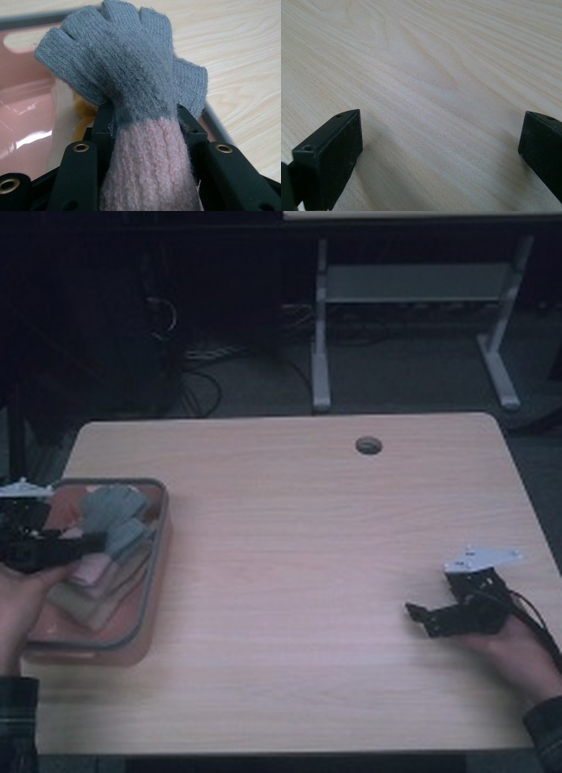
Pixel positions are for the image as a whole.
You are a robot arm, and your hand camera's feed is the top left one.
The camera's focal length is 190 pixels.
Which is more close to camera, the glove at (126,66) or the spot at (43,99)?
glove at (126,66)

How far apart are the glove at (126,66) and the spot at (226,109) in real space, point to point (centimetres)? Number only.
22.7

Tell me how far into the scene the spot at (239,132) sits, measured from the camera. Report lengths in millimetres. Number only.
268

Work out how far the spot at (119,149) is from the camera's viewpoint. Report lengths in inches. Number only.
3.0

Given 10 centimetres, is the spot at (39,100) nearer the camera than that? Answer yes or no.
no

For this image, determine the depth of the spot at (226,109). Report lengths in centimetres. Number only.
28.0

